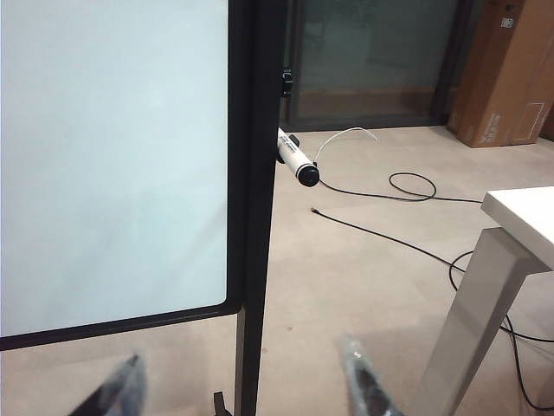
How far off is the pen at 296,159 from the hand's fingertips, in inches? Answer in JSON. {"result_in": 7.6}
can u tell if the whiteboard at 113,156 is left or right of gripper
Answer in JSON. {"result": "left"}
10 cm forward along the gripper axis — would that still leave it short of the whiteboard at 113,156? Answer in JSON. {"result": true}
